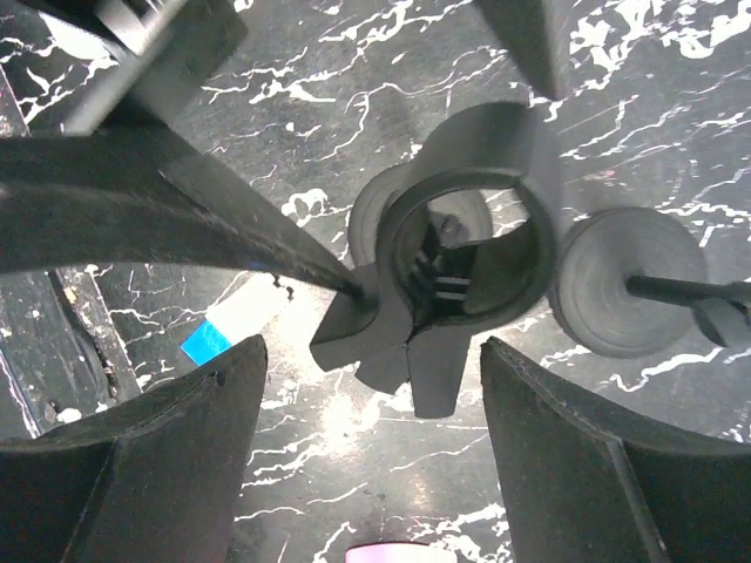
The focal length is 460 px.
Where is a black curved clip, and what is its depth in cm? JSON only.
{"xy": [437, 292], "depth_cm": 13.8}
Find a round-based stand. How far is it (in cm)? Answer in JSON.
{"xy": [624, 243], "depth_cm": 33.3}
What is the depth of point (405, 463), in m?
0.377
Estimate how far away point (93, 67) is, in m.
0.353
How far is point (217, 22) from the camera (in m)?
0.116
